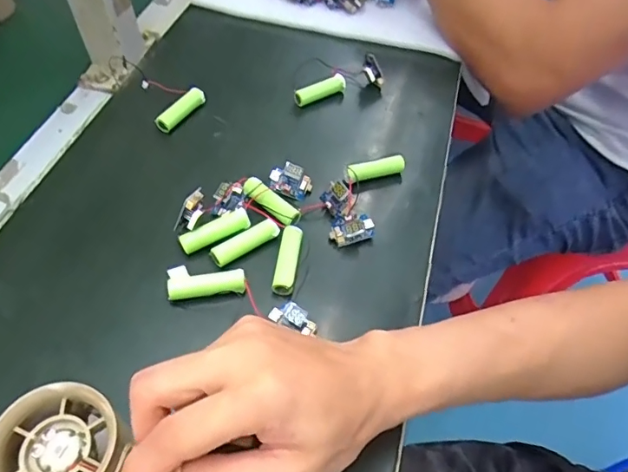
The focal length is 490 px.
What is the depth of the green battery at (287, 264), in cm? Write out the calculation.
Opposite edges: (294, 225), (281, 295)
Actual size ≈ 4.9 cm
Size in pixels = √((294 − 281)² + (295 − 225)²) = 71 px
Distance from the camera = focal length × actual size / size in pixels = 490 × 4.9 / 71 = 33.8 cm
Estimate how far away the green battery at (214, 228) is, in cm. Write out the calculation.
Opposite edges: (181, 246), (248, 215)
Actual size ≈ 5.2 cm
Size in pixels = √((248 − 181)² + (246 − 215)²) = 74 px
Distance from the camera = focal length × actual size / size in pixels = 490 × 5.2 / 74 = 34.4 cm
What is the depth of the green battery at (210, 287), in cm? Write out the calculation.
Opposite edges: (167, 289), (245, 280)
Actual size ≈ 5.3 cm
Size in pixels = √((245 − 167)² + (289 − 280)²) = 79 px
Distance from the camera = focal length × actual size / size in pixels = 490 × 5.3 / 79 = 32.9 cm
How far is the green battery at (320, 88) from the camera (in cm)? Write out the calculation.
Opposite edges: (295, 101), (345, 80)
Actual size ≈ 5.0 cm
Size in pixels = √((345 − 295)² + (101 − 80)²) = 54 px
Distance from the camera = focal length × actual size / size in pixels = 490 × 5.0 / 54 = 45.4 cm
